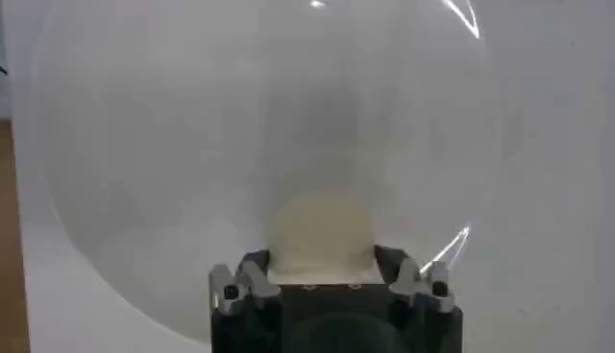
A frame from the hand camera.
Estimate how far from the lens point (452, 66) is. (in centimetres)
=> 23.5cm, roughly.
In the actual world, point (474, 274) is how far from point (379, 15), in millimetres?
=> Looks like 228mm.
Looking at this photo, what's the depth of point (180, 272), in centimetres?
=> Roughly 21.2cm from the viewpoint.
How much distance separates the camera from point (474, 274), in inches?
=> Its depth is about 10.8in.
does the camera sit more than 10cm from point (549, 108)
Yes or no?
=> Yes.
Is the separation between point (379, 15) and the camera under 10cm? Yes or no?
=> No.
